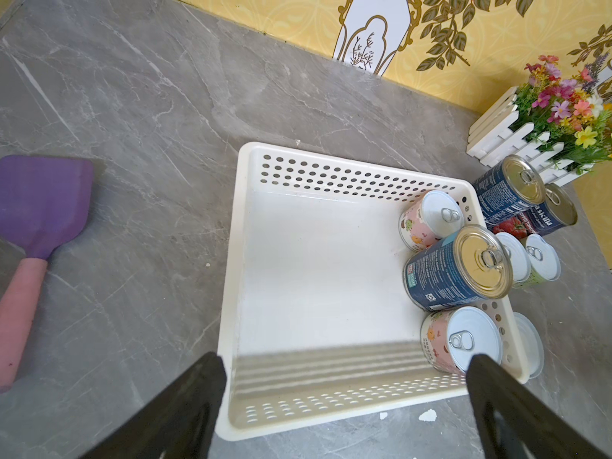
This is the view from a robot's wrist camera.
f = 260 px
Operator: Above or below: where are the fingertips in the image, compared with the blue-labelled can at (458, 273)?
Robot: Below.
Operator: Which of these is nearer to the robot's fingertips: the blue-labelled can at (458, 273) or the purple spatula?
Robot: The blue-labelled can.
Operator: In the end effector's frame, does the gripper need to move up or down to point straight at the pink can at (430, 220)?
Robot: Down.
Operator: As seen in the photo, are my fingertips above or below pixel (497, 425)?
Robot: Above.
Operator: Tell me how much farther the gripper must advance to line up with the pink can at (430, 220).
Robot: 0.267 m.
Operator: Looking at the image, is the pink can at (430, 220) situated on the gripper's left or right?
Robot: Right.
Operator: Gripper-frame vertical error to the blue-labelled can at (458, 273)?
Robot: Down 0.091 m.
